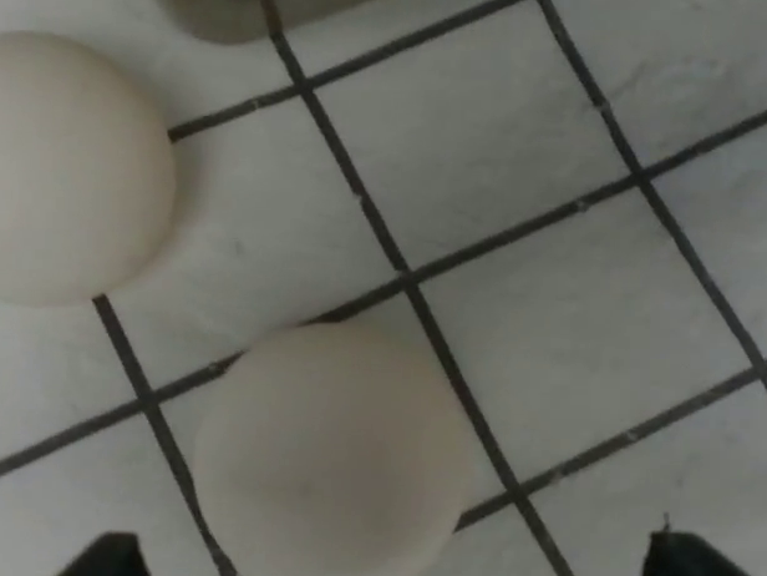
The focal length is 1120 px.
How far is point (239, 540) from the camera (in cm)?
16.5
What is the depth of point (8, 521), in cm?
17.6
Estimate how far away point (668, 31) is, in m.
0.211
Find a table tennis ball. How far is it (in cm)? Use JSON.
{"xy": [36, 173], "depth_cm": 16.1}
